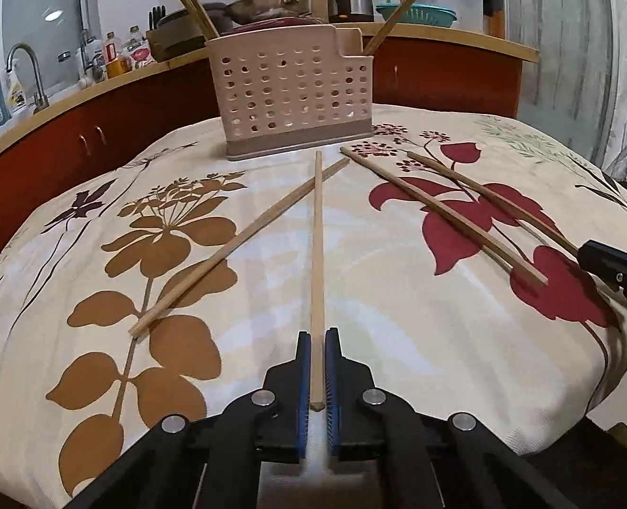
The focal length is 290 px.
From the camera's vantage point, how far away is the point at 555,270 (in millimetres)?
149

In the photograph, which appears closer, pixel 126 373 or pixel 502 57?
pixel 126 373

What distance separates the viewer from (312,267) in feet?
0.556

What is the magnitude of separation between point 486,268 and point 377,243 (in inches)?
2.86

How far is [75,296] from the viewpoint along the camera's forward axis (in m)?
0.167

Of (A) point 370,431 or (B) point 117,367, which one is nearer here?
(A) point 370,431

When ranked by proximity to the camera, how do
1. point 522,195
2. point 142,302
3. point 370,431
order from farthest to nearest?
point 522,195, point 142,302, point 370,431

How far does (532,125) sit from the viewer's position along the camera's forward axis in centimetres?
111.7

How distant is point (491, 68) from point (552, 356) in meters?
0.744

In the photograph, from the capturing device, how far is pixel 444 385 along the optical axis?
0.352ft

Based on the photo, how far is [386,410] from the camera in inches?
2.78

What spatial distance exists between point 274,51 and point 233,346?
0.281 m

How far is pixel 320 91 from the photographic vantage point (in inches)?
11.40

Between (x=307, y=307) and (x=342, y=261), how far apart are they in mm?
40

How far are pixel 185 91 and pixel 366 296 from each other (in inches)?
41.03

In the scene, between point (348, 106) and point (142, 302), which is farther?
point (348, 106)

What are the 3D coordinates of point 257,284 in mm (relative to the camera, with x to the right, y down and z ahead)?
(-32, 17, 164)

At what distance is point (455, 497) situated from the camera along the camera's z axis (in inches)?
1.77

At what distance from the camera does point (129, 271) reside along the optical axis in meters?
0.183

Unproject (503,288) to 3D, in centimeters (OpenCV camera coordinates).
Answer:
(11.3, 1.9, 14.4)

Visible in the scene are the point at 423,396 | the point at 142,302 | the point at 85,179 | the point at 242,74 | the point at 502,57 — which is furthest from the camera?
the point at 85,179

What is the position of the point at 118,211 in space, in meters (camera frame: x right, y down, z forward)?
(-0.213, -0.050, 0.263)

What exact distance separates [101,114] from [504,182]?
0.948 m
